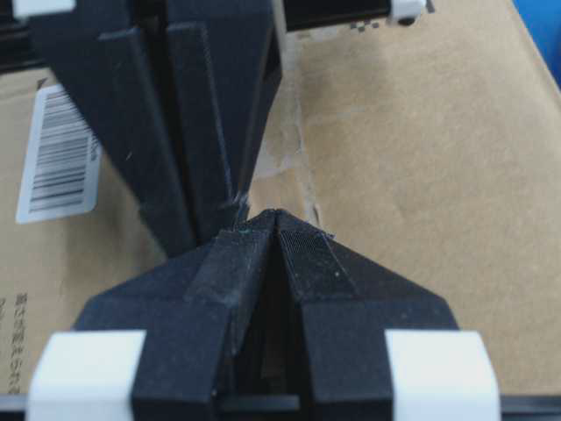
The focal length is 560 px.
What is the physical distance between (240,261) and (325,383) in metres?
0.038

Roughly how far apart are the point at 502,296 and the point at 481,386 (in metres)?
0.080

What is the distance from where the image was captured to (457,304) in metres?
0.136

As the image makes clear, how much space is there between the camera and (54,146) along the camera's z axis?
0.189m

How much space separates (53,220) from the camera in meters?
0.176

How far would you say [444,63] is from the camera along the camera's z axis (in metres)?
0.167

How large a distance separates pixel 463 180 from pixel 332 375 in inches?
4.01

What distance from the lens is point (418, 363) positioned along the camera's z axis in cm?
6.3

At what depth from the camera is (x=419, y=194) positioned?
0.151m

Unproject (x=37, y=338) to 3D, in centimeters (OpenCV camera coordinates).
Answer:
(-6.7, 3.8, 15.9)

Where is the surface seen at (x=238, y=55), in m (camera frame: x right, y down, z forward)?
(-0.006, -0.028, 0.102)

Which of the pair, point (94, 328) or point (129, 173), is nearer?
point (94, 328)

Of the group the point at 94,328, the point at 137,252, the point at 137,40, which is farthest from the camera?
the point at 137,252

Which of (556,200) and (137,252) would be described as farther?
(137,252)

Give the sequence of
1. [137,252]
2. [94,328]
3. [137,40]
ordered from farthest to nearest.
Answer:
[137,252], [137,40], [94,328]

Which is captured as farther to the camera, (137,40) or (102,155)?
(102,155)

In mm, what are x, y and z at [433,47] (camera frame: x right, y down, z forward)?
(50, -49, 171)

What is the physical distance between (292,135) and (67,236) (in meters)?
0.076

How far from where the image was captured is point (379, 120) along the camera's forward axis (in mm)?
164

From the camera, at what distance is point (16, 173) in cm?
18.8

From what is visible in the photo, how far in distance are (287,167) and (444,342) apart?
10.3 cm

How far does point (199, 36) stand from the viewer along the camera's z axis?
0.328 feet
